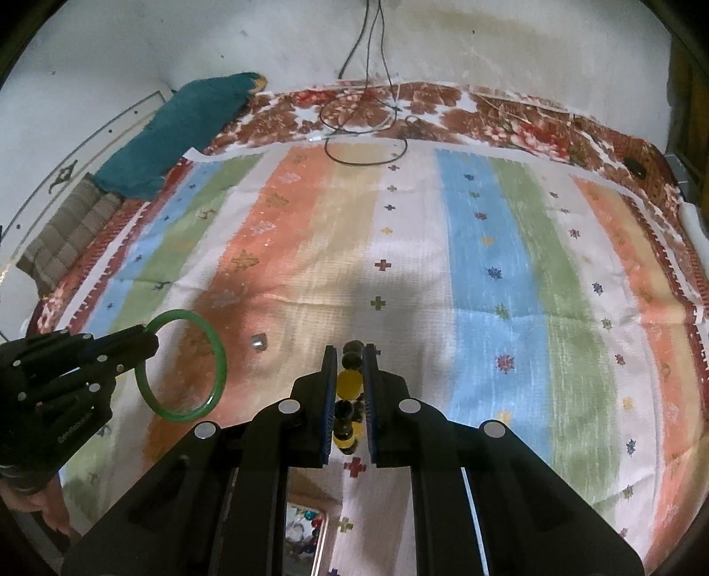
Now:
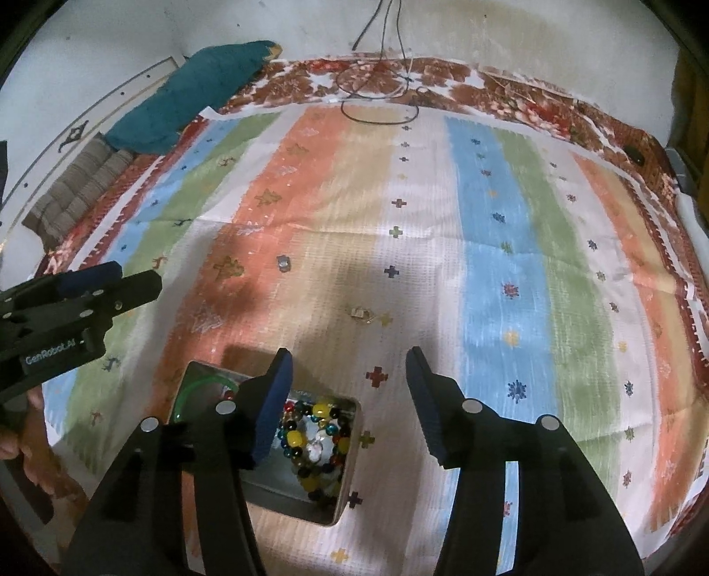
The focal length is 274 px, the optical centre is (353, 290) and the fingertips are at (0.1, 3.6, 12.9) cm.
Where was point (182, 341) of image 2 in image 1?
[164, 421]
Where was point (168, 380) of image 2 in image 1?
[154, 457]
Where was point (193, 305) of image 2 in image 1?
[173, 385]
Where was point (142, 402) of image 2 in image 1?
[132, 473]
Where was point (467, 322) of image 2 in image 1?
[454, 408]
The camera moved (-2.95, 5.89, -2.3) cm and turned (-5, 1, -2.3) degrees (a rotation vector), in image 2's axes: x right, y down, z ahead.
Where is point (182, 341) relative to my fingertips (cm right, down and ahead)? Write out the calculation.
In image 1: (164, 421)
Lens distortion: too large to triangulate
Depth ≈ 25.3 cm
Right of the camera ≈ -18.7 cm
Down from the camera ≈ 5.6 cm
From the fingertips = (right, down, depth) − fingertips = (-18.7, 5.6, 25.3) − (0.1, 3.6, 12.9) = (-18.8, 2.0, 12.4) cm
Between the fingers? no
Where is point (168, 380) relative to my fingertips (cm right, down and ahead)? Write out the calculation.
In image 1: (154, 457)
Lens distortion: too large to triangulate
Depth ≈ 22.8 cm
Right of the camera ≈ -19.6 cm
Down from the camera ≈ 9.5 cm
From the fingertips = (right, down, depth) − fingertips = (-19.6, 9.5, 22.8) − (0.1, 3.6, 12.9) = (-19.7, 5.9, 9.9) cm
Between the fingers? no
